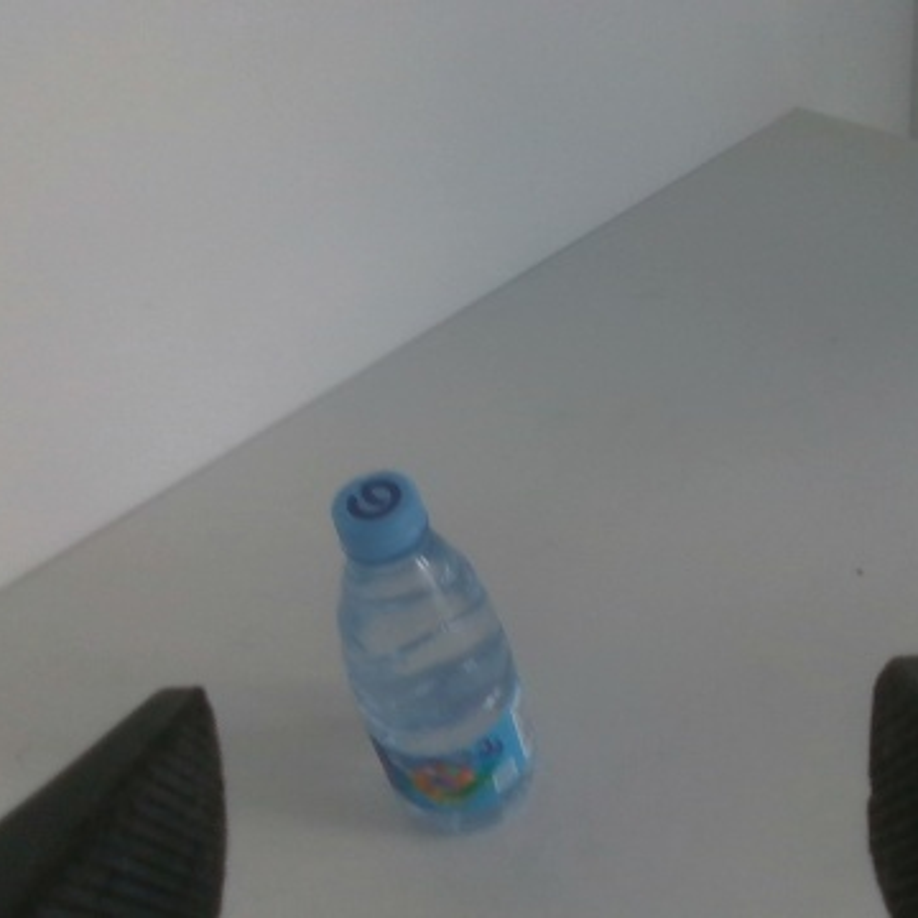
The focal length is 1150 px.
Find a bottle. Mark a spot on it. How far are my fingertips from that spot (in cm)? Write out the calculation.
Where the fingertips would meet: at (566, 743), depth ≈ 11.9 cm
Bottle: at (434, 684), depth ≈ 40.7 cm
Forward = object depth - fingertip depth = 40.7 - 11.9 = 28.8 cm
Right of the fingertips ≈ -3.7 cm
Down from the fingertips ≈ 4.9 cm
Total distance = sqrt(forward^2 + right^2 + down^2) = sqrt(28.8^2 + (-3.7)^2 + 4.9^2) = 29.4 cm
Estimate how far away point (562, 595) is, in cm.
57.0
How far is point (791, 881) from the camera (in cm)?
43.7
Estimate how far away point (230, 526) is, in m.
0.660
